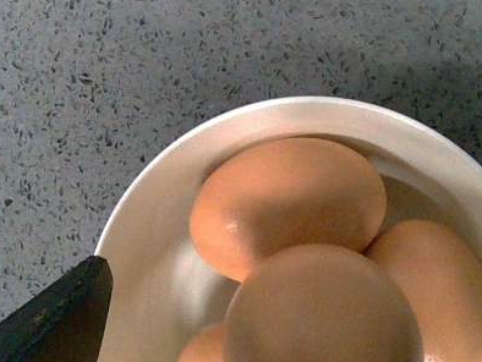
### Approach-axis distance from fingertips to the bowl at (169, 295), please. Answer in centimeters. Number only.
3.6

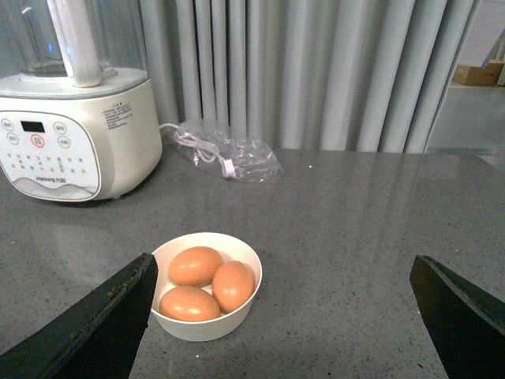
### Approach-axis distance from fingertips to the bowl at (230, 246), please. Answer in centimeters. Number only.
19.6

